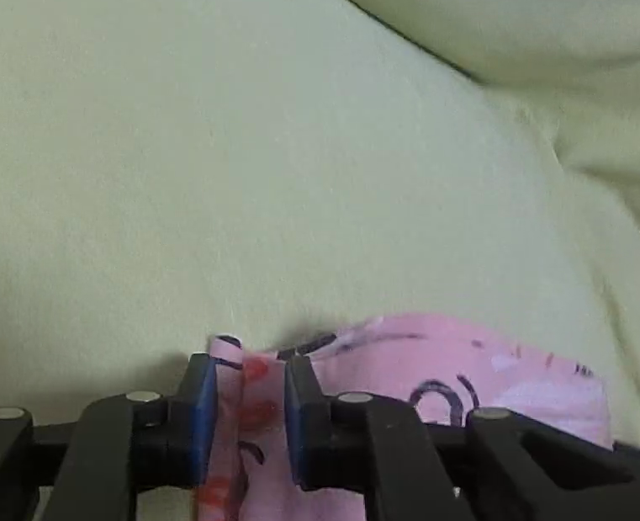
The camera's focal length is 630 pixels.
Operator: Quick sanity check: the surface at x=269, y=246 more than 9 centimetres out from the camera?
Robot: Yes.
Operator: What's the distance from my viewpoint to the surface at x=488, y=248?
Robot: Close to 37.4 centimetres.
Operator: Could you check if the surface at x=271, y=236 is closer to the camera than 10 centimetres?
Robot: No.
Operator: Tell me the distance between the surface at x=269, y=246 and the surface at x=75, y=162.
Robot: Close to 7.8 centimetres.
